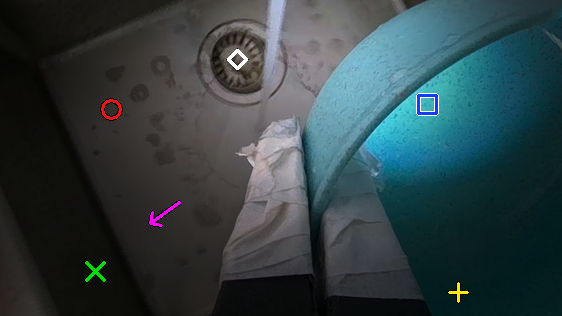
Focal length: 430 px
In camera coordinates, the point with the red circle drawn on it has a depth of 51.7 cm.
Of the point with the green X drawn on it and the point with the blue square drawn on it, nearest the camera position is the point with the blue square drawn on it.
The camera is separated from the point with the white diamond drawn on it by 55.4 cm.
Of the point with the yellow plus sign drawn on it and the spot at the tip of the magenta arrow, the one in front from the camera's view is the point with the yellow plus sign drawn on it.
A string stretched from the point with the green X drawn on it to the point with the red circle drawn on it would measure 20.7 cm.
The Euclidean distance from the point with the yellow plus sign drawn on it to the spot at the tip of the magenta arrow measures 40.7 cm.
